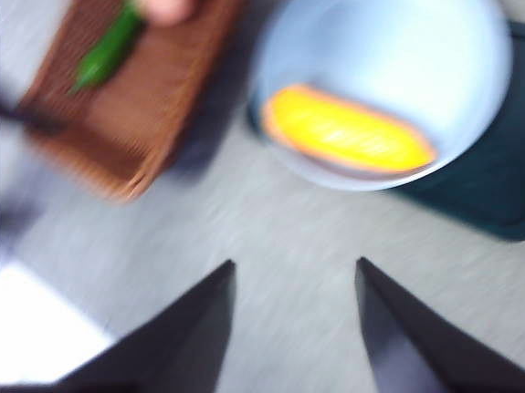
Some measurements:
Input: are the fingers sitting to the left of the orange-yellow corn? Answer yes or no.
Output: Yes
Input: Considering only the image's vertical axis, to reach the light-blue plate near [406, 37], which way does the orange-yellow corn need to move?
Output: Up
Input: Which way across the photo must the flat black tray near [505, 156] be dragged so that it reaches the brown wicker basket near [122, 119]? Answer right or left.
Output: Left
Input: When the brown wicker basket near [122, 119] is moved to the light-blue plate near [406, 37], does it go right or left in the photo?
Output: Right
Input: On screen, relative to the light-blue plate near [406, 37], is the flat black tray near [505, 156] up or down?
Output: Down
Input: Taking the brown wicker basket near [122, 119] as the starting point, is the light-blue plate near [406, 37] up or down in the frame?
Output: Up
